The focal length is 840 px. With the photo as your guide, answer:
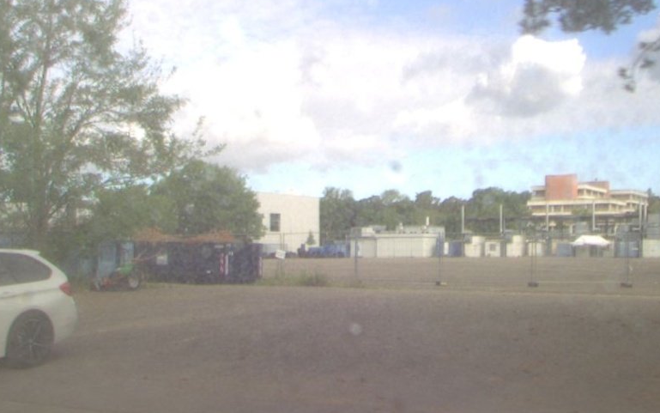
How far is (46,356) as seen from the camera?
10.2 m

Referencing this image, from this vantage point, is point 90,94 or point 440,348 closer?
point 440,348

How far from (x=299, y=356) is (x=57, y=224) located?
47.7 feet

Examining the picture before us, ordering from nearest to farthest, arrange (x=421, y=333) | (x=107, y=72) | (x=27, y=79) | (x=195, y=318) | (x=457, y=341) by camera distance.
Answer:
(x=457, y=341) → (x=421, y=333) → (x=195, y=318) → (x=27, y=79) → (x=107, y=72)

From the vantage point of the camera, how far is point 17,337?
984 centimetres

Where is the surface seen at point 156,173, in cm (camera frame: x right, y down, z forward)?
(-469, -85, 2277)

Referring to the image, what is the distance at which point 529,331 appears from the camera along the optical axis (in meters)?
12.4

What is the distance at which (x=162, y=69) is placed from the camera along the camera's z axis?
25.0m

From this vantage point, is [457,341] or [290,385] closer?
[290,385]

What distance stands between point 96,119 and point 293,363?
16112 millimetres

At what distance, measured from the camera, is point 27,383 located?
355 inches

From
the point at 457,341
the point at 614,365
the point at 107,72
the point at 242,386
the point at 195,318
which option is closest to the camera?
the point at 242,386

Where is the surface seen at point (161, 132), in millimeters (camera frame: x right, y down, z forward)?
(-4733, -1979, 23712)

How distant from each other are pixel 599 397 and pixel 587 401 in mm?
226

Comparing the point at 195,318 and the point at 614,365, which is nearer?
the point at 614,365

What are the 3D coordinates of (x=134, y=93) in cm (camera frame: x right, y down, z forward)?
(-506, -280, 2188)

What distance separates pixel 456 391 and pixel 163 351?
4.40 m

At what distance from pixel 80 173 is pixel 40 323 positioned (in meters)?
14.7

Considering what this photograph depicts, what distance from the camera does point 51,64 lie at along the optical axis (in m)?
25.0

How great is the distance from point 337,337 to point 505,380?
3.76 m

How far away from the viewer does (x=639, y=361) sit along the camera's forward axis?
960 cm

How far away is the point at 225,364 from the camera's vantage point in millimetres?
9916

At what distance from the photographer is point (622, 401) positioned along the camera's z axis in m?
7.62
